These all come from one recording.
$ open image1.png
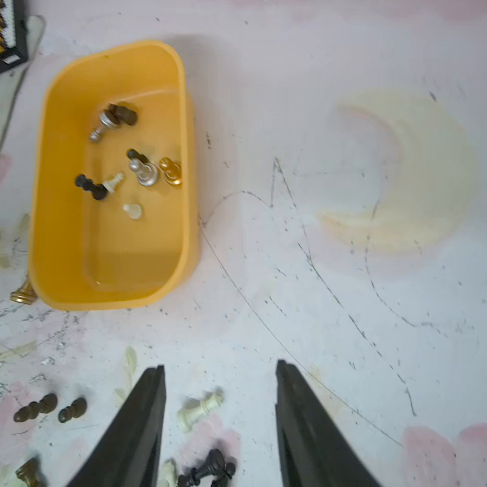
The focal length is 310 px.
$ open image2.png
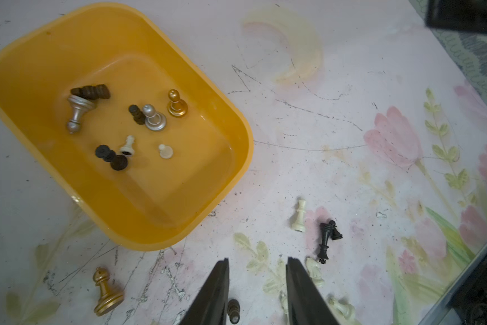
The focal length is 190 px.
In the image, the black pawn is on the right.
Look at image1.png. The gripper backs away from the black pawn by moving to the right.
